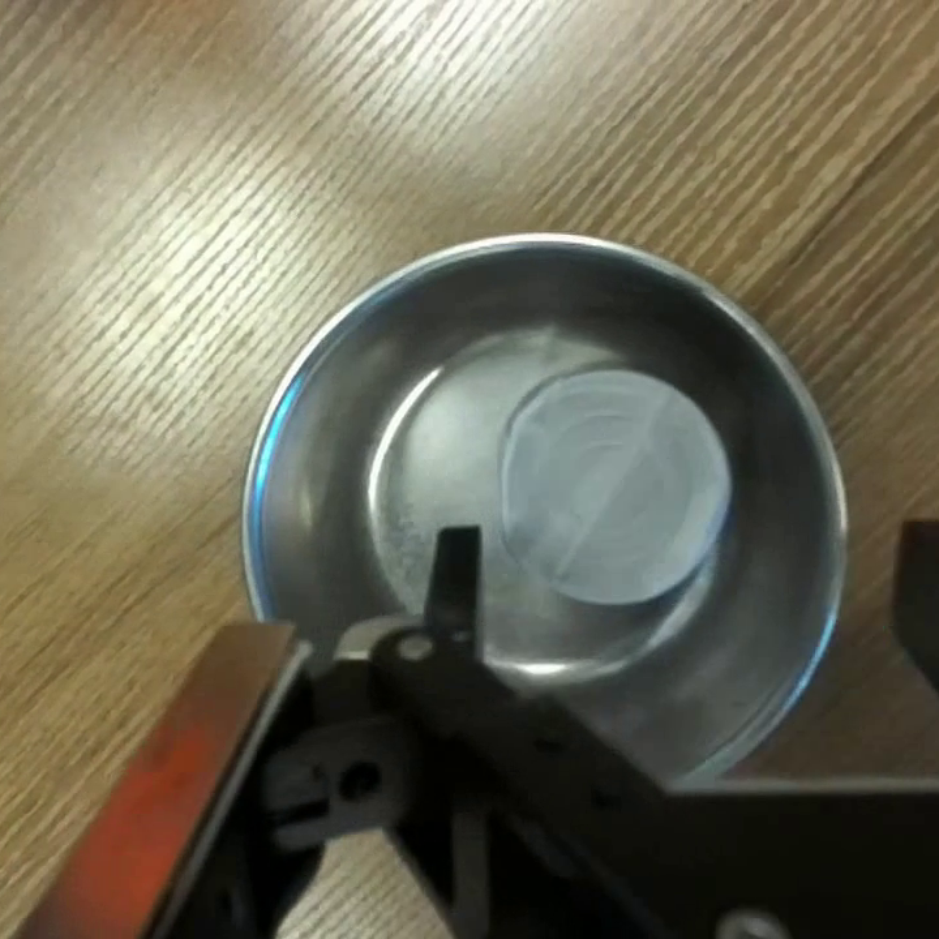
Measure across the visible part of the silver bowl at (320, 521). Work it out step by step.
Real size ≈ 11.6 cm
Edge pixels: (285, 377), (842, 586)
Apparent size = √((842 − 285)² + (586 − 377)²) = 595 px
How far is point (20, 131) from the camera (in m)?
0.231
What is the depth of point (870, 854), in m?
0.089
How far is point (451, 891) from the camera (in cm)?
10.8
